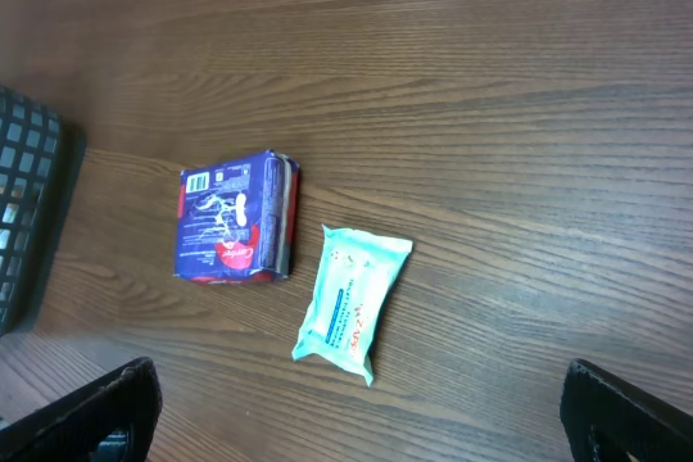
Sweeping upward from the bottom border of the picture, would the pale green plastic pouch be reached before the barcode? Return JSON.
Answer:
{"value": "yes"}
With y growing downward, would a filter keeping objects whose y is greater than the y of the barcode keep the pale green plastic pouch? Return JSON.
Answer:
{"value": "yes"}
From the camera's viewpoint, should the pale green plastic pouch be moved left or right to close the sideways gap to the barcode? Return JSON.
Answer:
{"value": "left"}
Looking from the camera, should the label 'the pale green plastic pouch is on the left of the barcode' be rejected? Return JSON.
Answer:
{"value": "yes"}
